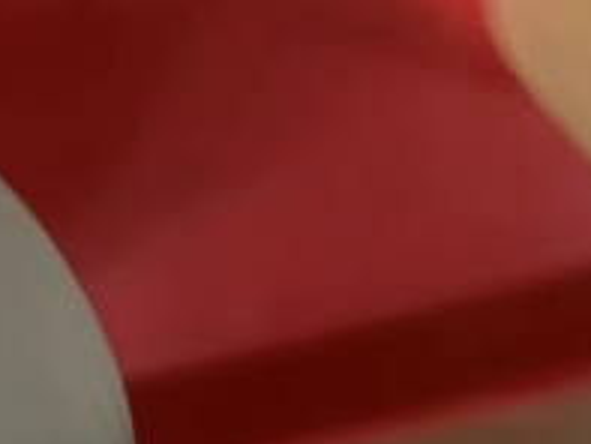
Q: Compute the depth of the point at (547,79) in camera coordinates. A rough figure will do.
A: 0.14 m
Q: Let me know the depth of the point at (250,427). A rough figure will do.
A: 0.18 m
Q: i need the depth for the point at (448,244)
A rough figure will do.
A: 0.17 m
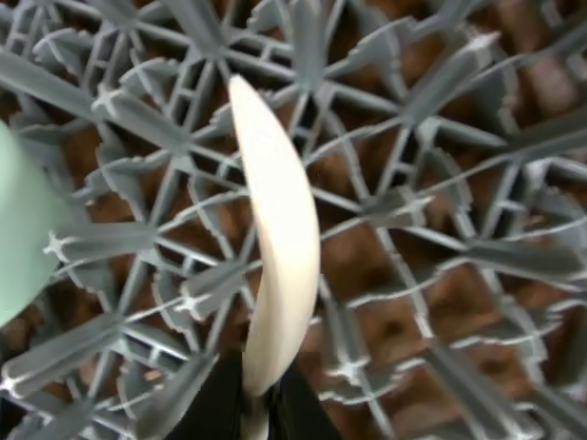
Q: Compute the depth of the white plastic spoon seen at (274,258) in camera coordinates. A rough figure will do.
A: 0.08 m
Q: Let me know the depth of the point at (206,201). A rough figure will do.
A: 0.20 m
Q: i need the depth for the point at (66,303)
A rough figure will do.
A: 0.22 m
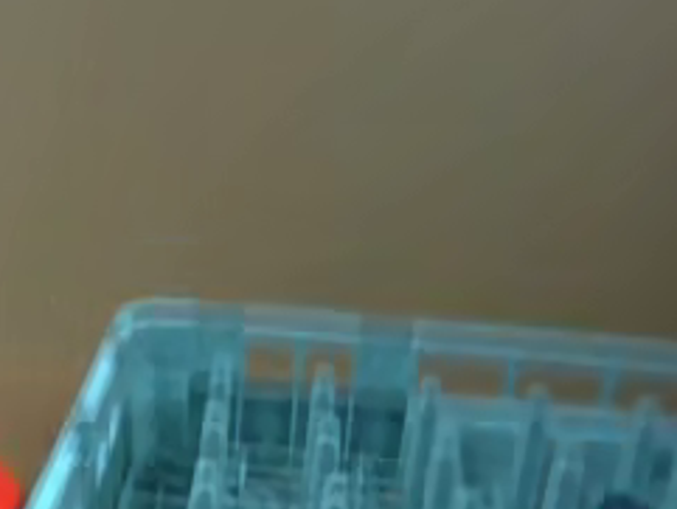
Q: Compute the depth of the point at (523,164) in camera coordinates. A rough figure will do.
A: 0.62 m
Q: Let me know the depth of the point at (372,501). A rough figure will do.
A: 0.51 m
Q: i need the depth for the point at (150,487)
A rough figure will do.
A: 0.49 m
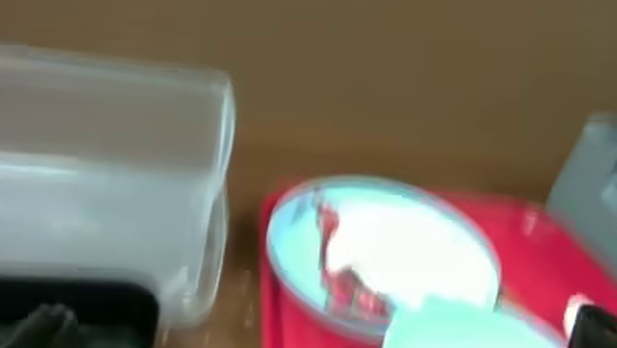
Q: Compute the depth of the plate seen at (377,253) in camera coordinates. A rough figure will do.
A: 0.43 m
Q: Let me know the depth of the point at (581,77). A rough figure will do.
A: 0.63 m
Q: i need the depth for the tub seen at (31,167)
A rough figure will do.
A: 0.46 m
